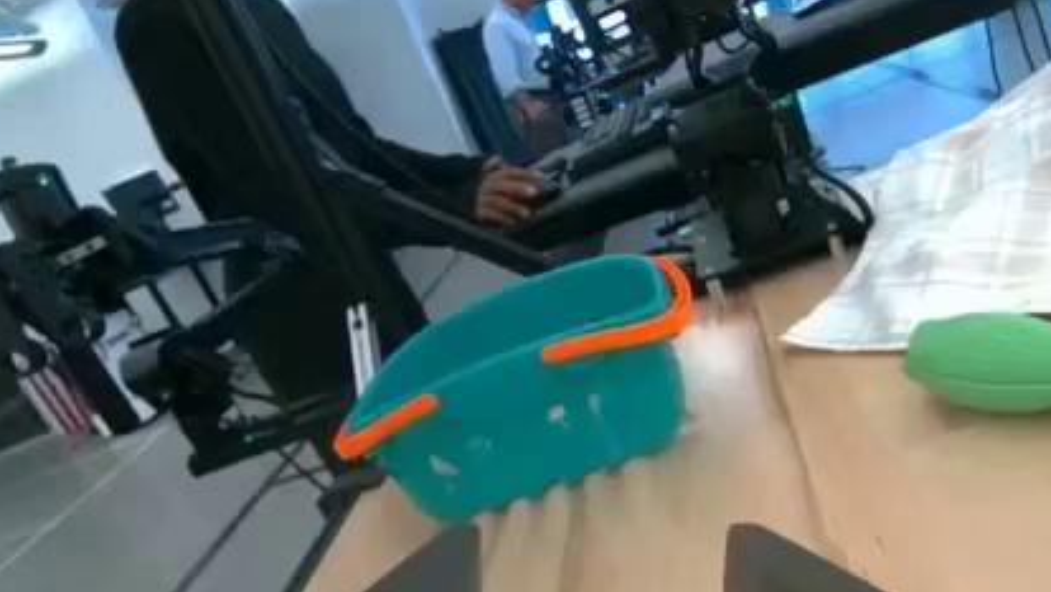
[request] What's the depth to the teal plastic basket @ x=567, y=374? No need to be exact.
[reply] ~19 inches
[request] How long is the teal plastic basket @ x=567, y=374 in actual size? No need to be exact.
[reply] ~8 inches
